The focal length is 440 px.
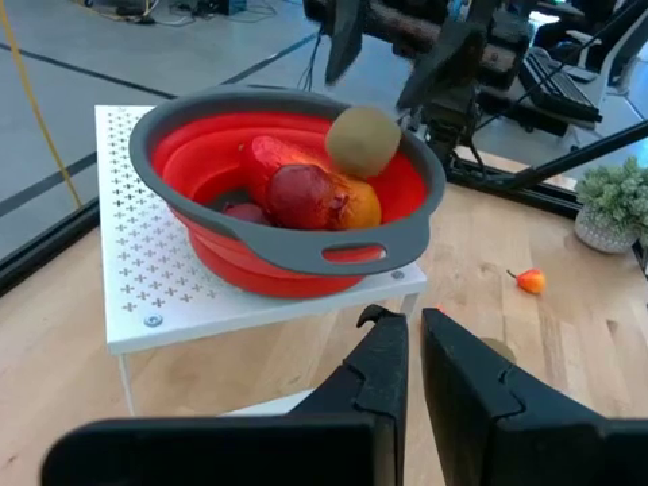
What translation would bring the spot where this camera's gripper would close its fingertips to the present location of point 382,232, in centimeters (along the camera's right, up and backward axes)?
(0.9, 2.5, -11.9)

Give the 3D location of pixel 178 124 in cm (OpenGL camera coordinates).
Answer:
(-10.0, 8.2, -31.6)

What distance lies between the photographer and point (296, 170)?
0.287m

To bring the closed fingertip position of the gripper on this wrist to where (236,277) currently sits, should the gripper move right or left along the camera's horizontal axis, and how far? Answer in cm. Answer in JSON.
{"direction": "left", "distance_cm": 7.5}

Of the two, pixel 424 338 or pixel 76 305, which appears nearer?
pixel 424 338

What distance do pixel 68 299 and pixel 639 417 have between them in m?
0.584

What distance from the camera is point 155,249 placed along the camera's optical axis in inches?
12.38

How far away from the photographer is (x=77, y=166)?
216.5cm

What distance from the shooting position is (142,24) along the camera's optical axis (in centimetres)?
398.0

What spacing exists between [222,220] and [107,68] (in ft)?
11.267

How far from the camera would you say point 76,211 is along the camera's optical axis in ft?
1.727

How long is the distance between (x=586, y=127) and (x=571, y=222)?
0.393m

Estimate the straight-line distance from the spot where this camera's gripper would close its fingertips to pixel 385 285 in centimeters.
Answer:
21.2

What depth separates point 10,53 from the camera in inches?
120.50

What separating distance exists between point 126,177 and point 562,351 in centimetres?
48.0

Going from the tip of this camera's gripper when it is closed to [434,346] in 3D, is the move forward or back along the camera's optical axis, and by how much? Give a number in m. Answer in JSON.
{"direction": "back", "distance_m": 0.021}

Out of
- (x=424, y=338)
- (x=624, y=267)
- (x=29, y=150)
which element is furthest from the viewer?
(x=29, y=150)

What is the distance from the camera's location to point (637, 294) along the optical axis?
0.578m

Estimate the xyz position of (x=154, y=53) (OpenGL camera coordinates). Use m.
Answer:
(-1.279, 1.444, -3.476)

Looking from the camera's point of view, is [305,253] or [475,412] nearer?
[475,412]

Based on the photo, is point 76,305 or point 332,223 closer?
point 332,223

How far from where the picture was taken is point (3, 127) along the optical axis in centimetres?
235.0

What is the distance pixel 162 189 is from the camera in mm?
230

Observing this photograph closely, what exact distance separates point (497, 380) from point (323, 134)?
32.2 cm

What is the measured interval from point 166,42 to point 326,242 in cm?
405.8

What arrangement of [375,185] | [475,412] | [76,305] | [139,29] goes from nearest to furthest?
1. [475,412]
2. [375,185]
3. [76,305]
4. [139,29]

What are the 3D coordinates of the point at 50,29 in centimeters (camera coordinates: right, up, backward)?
(-204.1, 160.8, -350.8)
